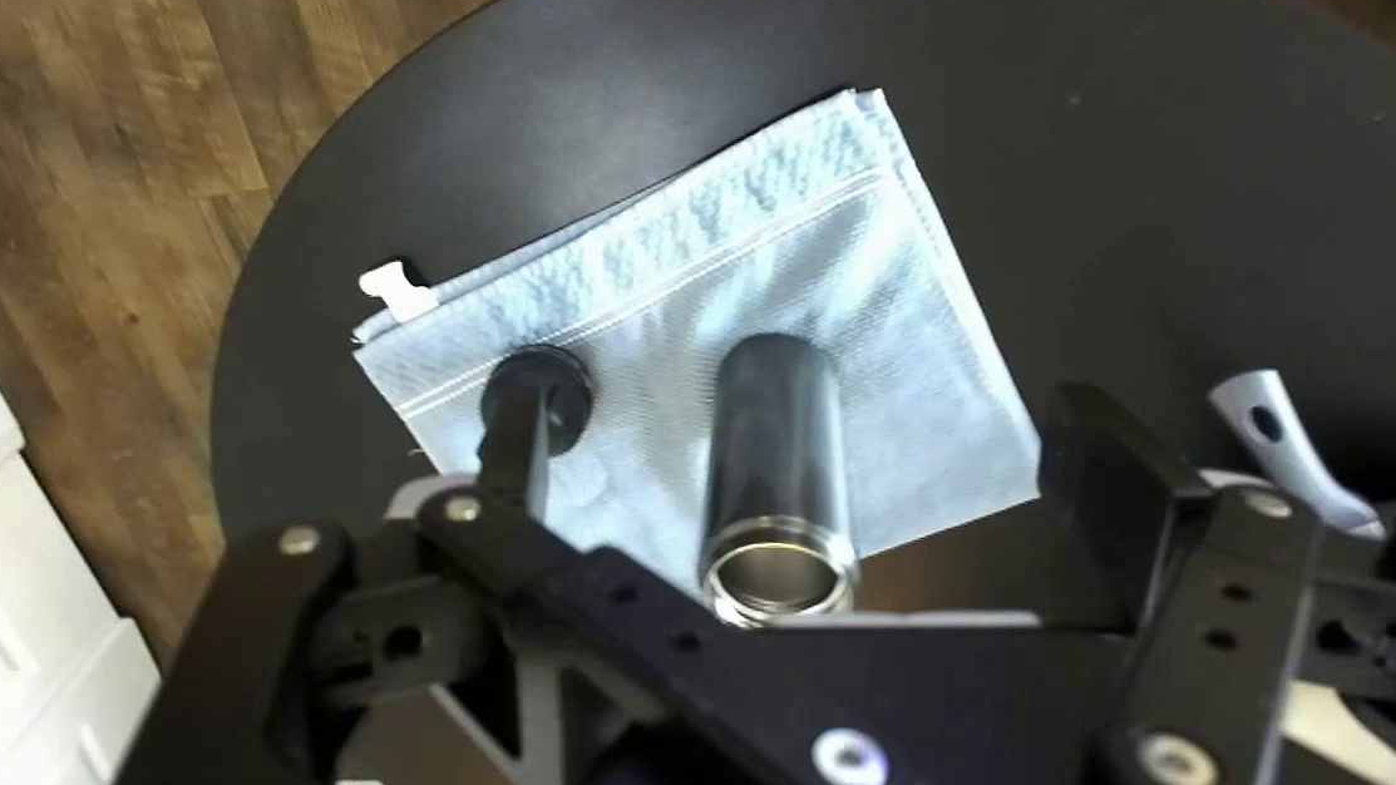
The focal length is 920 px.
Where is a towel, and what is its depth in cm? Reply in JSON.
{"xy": [788, 240], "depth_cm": 58.2}
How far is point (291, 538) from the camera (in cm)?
10.8
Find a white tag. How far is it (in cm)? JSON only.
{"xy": [408, 300], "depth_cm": 64.0}
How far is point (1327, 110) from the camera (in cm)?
48.4
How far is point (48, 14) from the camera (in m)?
1.359
